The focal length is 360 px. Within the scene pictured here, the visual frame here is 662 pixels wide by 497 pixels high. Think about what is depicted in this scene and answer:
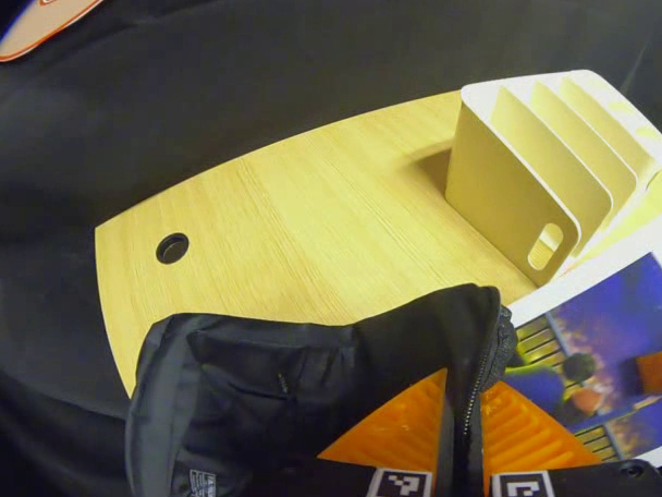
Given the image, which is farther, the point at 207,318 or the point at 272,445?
the point at 207,318

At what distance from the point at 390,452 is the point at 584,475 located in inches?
2.09

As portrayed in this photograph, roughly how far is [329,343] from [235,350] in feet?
0.310

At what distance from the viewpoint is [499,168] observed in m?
0.360

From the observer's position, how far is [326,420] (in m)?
0.283

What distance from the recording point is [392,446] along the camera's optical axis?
8.7 cm

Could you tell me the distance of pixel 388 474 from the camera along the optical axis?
0.069 metres

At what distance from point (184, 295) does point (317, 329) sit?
229 mm

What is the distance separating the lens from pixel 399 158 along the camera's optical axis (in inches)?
22.64

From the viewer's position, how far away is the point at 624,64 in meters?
0.643

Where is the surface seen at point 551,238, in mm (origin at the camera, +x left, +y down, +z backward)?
(-275, -14, -375)

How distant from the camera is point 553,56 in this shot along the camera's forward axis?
624mm

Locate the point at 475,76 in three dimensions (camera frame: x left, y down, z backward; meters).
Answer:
(-0.297, -0.453, -0.660)

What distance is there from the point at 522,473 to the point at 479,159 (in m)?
0.403

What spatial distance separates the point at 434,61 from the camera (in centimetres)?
58.2

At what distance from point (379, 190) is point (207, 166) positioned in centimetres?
32.5

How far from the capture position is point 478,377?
11.5 centimetres

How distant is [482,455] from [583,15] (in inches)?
37.50

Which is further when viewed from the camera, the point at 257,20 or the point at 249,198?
the point at 249,198

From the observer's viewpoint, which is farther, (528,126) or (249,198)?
(249,198)

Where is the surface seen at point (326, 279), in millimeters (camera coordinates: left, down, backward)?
(7, 44, -444)

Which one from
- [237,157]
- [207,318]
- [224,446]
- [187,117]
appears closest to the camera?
[224,446]

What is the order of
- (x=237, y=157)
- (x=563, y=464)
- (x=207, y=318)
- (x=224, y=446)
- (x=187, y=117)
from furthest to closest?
(x=237, y=157), (x=187, y=117), (x=207, y=318), (x=224, y=446), (x=563, y=464)
